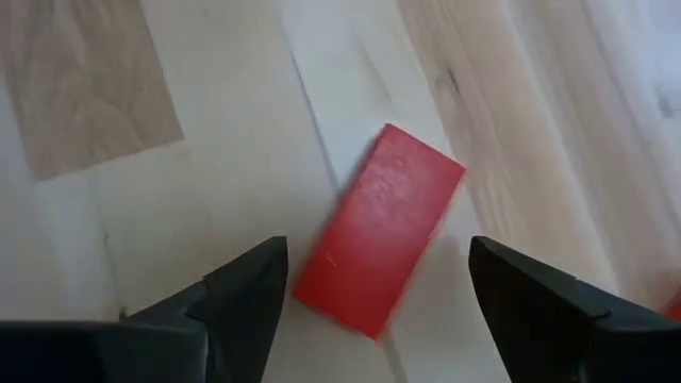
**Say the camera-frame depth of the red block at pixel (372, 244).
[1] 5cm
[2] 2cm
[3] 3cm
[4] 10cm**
[4]

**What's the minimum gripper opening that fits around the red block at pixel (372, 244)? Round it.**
3cm

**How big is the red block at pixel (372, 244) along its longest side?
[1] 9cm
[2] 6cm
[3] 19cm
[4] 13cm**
[2]

